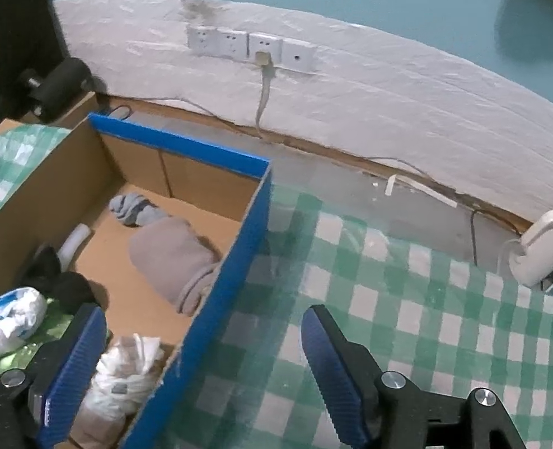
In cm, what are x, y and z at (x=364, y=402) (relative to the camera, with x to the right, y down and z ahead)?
(2.3, 4.3, 7.5)

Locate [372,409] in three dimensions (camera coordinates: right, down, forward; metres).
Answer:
(0.026, 0.044, 0.074)

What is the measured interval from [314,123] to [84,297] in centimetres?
78.6

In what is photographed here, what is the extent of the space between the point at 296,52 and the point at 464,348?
723 mm

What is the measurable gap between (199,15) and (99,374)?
83.7cm

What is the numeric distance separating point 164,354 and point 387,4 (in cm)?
75.6

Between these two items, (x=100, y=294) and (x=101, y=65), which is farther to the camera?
(x=101, y=65)

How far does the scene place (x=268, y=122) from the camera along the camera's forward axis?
98.2cm

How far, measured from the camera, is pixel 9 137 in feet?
1.431

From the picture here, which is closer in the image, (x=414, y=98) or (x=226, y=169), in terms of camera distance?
(x=226, y=169)

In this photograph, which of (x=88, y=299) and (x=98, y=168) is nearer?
(x=88, y=299)

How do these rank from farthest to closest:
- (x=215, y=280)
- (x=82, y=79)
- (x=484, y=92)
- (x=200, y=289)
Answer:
(x=82, y=79), (x=484, y=92), (x=200, y=289), (x=215, y=280)

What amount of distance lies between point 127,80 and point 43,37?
336 mm

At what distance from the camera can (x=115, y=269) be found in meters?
0.354

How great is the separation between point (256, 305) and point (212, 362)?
72 millimetres

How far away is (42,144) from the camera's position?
0.445 m

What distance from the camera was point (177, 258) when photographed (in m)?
0.295

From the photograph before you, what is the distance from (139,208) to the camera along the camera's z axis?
0.374m

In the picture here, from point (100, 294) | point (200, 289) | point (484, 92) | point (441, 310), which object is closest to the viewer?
point (200, 289)

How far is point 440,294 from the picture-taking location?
37.1 centimetres

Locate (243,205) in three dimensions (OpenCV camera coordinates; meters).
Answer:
(-0.035, -0.020, 0.370)

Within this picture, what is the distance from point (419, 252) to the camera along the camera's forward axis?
1.263 feet

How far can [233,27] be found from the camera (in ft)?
2.499
